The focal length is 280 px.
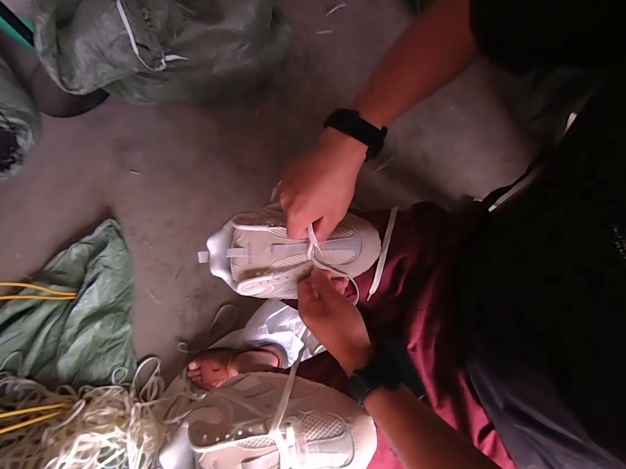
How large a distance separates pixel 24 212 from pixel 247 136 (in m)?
0.85

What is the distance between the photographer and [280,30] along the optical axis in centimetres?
106.7

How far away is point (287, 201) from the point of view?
0.33 metres

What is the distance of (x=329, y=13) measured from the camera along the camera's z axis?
1.27 m

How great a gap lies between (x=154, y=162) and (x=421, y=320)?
1.09 m

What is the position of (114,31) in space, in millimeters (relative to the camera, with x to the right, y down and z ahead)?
(-557, -570, 796)

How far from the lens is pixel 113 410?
750 millimetres

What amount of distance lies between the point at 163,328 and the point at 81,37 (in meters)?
0.86

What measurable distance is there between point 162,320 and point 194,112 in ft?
2.46

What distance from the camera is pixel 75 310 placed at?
836mm

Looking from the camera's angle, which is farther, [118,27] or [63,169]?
[63,169]

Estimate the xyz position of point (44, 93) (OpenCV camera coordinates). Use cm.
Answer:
(-107.5, -56.7, 113.5)

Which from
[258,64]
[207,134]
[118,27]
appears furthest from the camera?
[207,134]

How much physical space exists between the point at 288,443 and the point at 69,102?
147.6cm

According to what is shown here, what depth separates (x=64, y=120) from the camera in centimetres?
115.2

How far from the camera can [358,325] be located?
0.32m

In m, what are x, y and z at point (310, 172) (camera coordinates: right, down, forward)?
(-0.003, -0.068, 0.312)

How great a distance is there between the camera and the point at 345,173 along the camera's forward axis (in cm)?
30.7

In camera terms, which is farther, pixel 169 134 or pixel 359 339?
pixel 169 134

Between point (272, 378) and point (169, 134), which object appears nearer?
point (272, 378)

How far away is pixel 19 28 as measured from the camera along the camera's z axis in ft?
3.20

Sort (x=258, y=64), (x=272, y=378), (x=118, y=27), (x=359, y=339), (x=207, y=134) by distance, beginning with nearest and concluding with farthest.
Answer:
(x=359, y=339) → (x=272, y=378) → (x=118, y=27) → (x=258, y=64) → (x=207, y=134)

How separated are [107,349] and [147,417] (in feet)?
0.78
